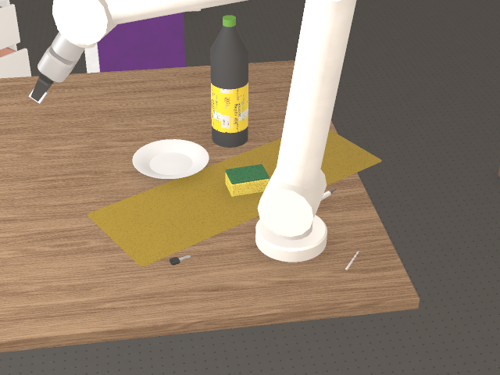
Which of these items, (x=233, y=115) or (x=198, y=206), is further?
(x=233, y=115)

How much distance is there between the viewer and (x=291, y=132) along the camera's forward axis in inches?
59.31

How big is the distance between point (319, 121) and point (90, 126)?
0.793m

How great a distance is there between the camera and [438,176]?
3.199 m

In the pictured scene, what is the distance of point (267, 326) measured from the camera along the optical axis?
2495 mm

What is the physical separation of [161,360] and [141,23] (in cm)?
138.0

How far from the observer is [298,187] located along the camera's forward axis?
5.113 ft

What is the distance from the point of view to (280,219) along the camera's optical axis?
1588 mm

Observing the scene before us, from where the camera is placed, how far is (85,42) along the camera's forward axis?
1529 mm

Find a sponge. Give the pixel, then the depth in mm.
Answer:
[246,180], 1803 mm

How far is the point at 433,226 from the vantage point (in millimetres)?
2930

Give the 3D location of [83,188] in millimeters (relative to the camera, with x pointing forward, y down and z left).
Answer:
(1841, 3, 369)

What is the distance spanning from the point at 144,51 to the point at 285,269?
182.7cm

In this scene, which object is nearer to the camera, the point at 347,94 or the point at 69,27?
the point at 69,27

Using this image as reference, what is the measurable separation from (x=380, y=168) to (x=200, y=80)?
1.170 metres

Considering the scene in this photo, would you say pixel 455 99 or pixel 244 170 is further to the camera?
pixel 455 99

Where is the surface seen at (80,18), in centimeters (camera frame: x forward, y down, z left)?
(150.5, -30.6, 30.7)

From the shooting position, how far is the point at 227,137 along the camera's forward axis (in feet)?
6.495
